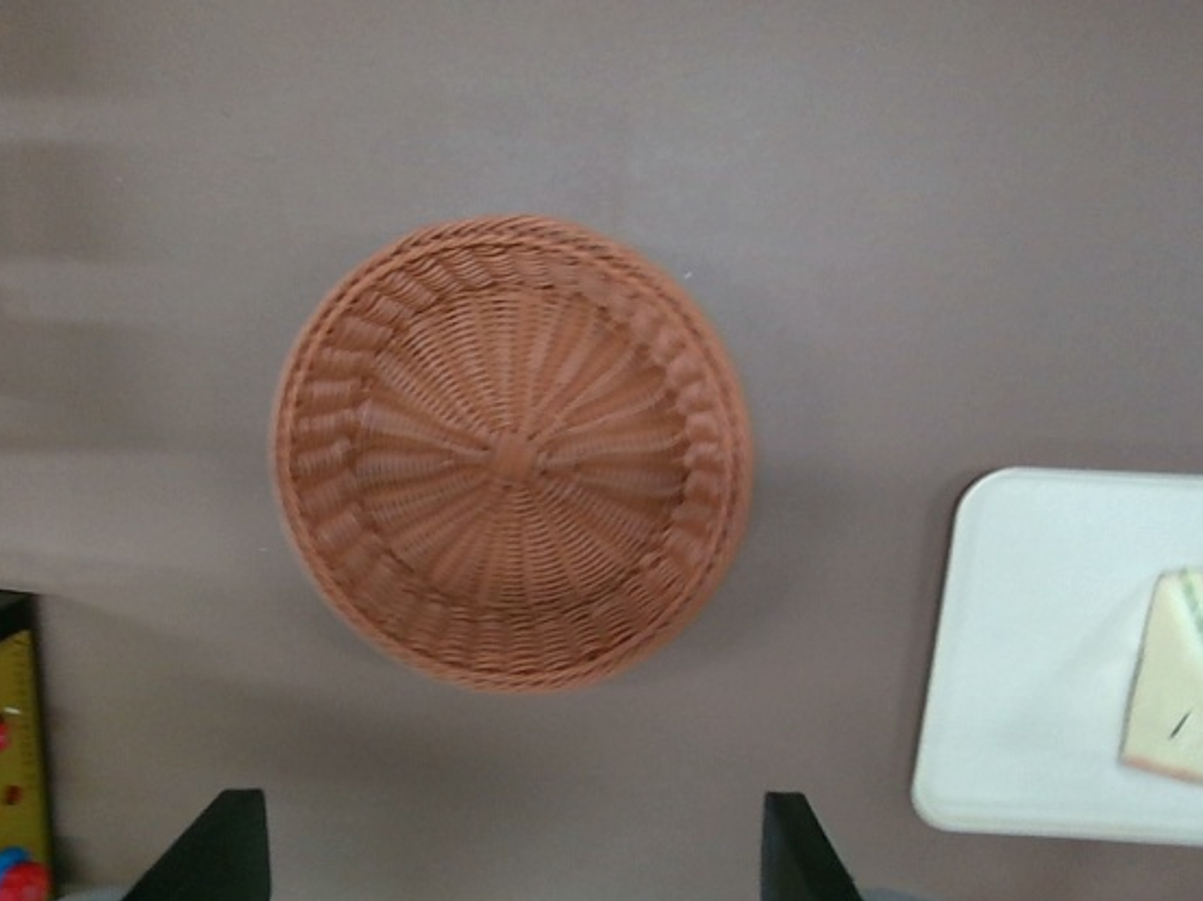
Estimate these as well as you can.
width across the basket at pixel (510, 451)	29.0 centimetres.
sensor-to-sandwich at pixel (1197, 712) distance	57.9 centimetres.
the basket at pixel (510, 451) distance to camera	55.1 centimetres.
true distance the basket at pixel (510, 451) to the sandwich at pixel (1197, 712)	50.5 centimetres.
